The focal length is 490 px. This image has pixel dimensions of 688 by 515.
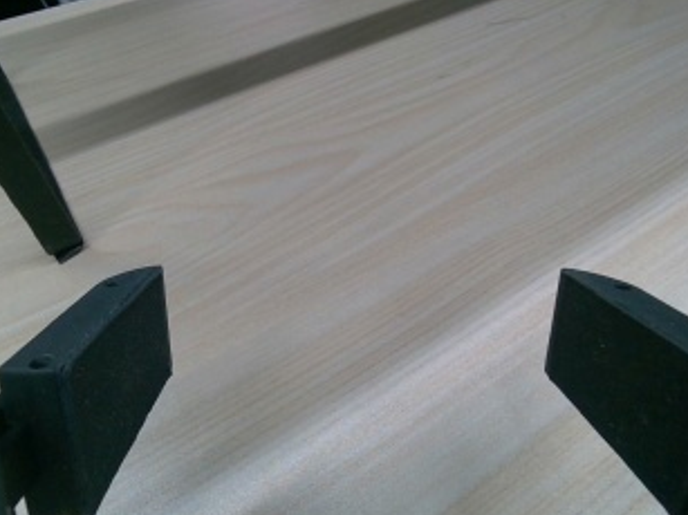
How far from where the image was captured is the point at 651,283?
19.2cm

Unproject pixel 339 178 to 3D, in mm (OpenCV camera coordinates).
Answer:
(-3, -41, 250)

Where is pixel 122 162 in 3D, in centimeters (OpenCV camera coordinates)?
(-12.6, -5.4, 26.8)

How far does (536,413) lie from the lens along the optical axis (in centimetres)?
15.4

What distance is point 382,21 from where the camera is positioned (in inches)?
16.56

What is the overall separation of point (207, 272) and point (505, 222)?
132 mm

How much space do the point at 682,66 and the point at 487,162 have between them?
184 millimetres

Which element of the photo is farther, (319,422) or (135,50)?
(135,50)

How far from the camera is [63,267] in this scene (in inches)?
8.12

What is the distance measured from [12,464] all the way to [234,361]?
0.11 m

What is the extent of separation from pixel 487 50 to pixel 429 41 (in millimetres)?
46

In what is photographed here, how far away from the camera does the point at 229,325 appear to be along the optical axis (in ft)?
0.59

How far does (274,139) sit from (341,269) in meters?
0.11

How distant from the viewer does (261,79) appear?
0.34 meters

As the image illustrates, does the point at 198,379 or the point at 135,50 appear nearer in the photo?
the point at 198,379

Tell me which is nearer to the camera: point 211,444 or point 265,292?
point 211,444

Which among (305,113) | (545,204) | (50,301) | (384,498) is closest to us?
(384,498)

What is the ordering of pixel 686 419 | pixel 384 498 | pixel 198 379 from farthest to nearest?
pixel 198 379 > pixel 384 498 > pixel 686 419

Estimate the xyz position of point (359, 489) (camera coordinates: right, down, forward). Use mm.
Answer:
(4, 66, 137)

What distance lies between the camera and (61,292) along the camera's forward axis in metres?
0.20

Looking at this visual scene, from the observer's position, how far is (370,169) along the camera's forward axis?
25.5 cm

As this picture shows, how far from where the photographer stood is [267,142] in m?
0.28

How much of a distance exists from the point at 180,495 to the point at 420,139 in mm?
212
